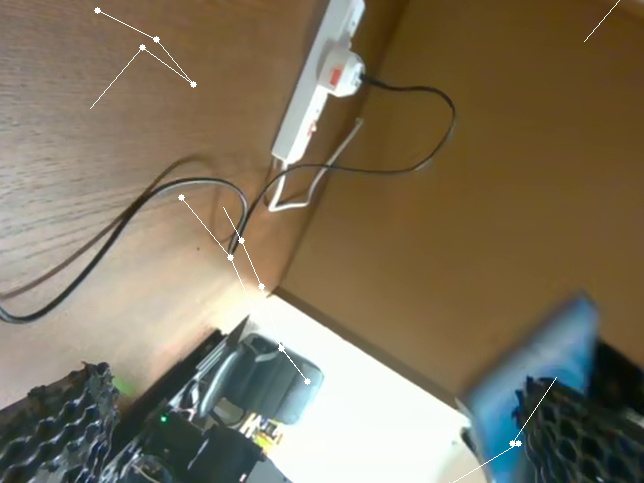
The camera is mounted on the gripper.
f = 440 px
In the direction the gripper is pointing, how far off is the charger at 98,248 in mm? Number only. 212
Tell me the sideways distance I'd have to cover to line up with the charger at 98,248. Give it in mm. left by 167
